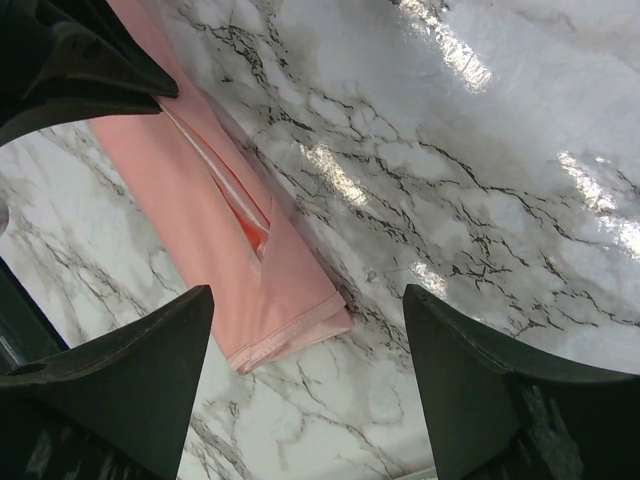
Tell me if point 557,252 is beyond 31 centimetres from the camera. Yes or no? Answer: no
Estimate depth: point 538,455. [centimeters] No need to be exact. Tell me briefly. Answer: It's roughly 6 centimetres from the lens.
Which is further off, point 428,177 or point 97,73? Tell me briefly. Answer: Point 428,177, it's more distant.
